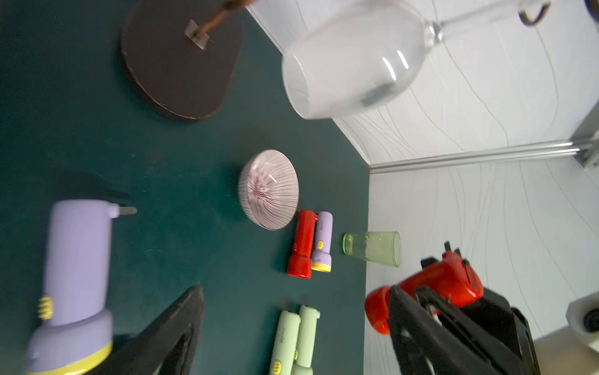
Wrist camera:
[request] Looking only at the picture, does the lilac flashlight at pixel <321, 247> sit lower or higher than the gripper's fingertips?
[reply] Higher.
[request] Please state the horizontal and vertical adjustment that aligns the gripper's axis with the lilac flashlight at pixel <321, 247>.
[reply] Right: 0.055 m / down: 0.238 m.
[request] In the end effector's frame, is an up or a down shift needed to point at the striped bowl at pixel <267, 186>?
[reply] Down.
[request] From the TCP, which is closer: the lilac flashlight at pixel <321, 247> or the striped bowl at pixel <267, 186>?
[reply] The striped bowl.
